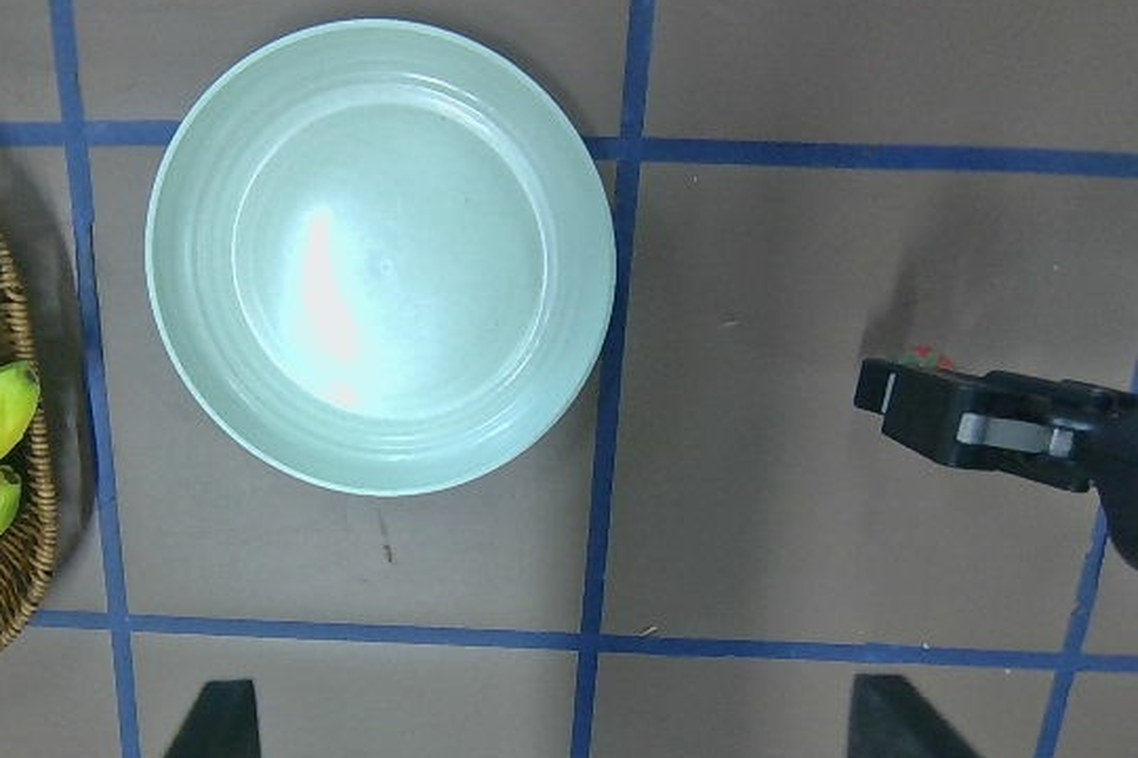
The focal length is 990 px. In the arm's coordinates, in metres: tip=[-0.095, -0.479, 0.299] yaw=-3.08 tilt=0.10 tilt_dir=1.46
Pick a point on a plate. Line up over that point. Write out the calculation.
Plate: at (383, 238)
Spot straight below the gripper: (533, 349)
Offset right in the picture ≈ -0.064 m
Offset up in the picture ≈ 0.048 m
Picture right, in the arm's axes = (cos(yaw), sin(yaw)) = (cos(-3.08), sin(-3.08)) = (-0.998, -0.062)
Picture up, in the arm's axes = (-sin(yaw), cos(yaw)) = (0.062, -0.998)
Move = offset right * picture right + offset up * picture up = -0.064 * (-0.998, -0.062) + 0.048 * (0.062, -0.998) = (0.067, -0.044) m
Goal = tip + move = (-0.095, -0.479) + (0.067, -0.044) = (-0.028, -0.523) m
Distance to move = sqrt(0.067^2 + (-0.044)^2) = 0.080 m
Already lined up (within 0.02 m)? 0.080 >= 0.02, so no
